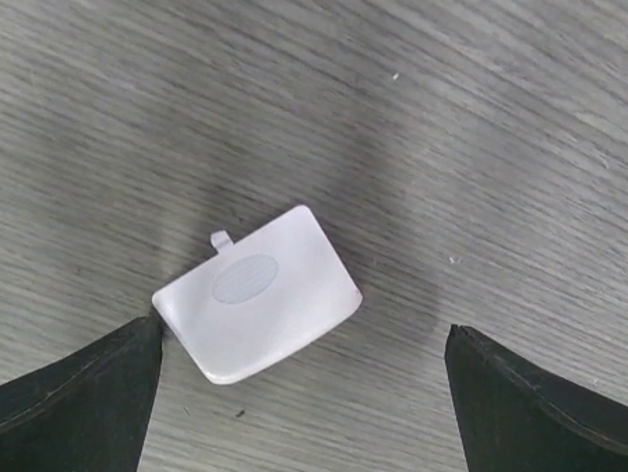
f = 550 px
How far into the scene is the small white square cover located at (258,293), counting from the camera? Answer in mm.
146
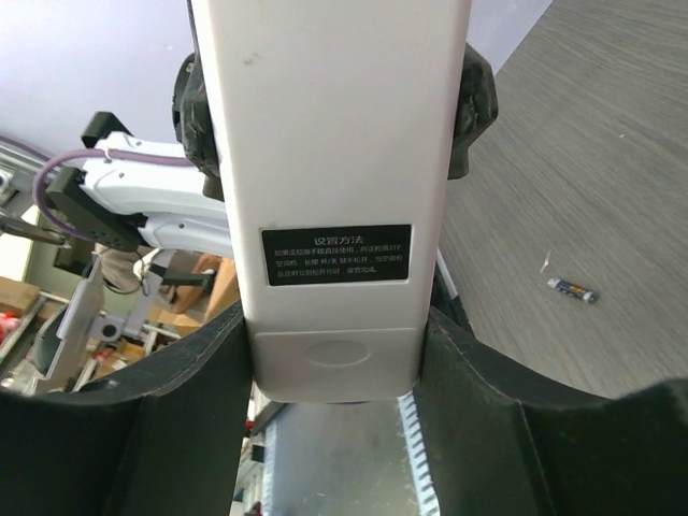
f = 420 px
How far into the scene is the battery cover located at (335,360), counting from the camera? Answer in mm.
121
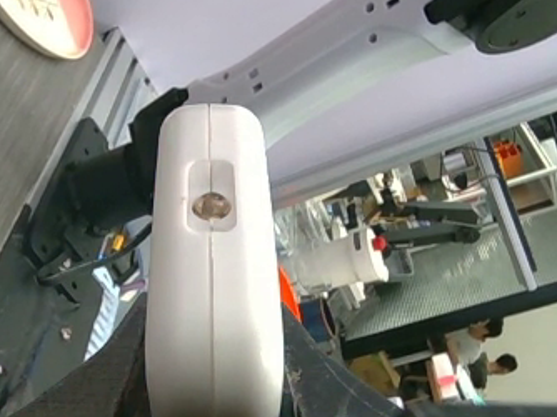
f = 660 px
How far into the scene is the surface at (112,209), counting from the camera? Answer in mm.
531
